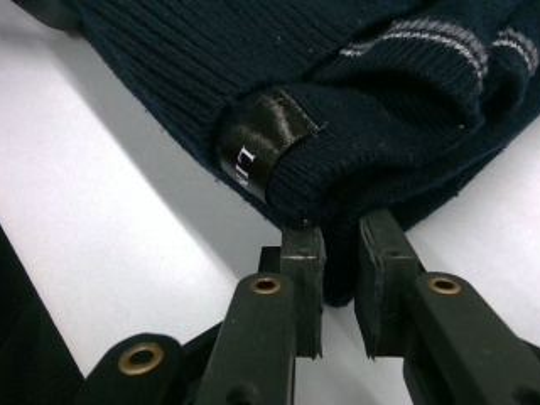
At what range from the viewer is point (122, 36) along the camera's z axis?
9.7 cm

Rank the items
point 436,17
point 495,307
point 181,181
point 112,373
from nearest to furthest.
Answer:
point 112,373, point 436,17, point 495,307, point 181,181

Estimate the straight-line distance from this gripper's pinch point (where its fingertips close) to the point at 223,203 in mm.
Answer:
38

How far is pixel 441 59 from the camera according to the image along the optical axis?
7.8 centimetres

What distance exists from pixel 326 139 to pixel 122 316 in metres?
0.08

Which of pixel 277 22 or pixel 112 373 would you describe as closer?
pixel 112 373

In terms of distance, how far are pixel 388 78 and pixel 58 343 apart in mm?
113

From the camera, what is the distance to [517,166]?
134 millimetres

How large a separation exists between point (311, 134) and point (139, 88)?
5.2 centimetres

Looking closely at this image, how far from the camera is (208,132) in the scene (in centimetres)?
8.4

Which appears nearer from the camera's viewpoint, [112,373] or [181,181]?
[112,373]

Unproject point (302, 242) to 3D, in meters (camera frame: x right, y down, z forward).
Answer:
(0.007, 0.008, 0.076)

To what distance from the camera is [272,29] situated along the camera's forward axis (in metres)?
0.09

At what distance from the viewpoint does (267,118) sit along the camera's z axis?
7.9 centimetres

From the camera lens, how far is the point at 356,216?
0.08 m

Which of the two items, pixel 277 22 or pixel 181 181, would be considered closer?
pixel 277 22

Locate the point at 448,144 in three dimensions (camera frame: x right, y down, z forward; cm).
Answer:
(4.2, -1.4, 8.3)

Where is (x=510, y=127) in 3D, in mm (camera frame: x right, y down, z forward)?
(69, -22, 99)

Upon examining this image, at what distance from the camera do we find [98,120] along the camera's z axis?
147 mm

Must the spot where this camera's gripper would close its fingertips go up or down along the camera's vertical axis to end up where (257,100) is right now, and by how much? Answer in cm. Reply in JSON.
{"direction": "up", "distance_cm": 2.9}

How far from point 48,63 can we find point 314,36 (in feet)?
0.42

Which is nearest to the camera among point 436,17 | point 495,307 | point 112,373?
point 112,373

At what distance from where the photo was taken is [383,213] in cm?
8.2

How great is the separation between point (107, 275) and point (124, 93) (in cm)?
7.7

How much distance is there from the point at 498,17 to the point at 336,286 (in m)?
0.08

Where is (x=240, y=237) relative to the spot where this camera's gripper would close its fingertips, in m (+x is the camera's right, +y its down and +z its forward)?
(-0.027, 0.005, 0.011)

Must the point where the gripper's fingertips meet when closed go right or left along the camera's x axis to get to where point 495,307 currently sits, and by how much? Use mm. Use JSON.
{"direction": "right", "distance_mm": 53}
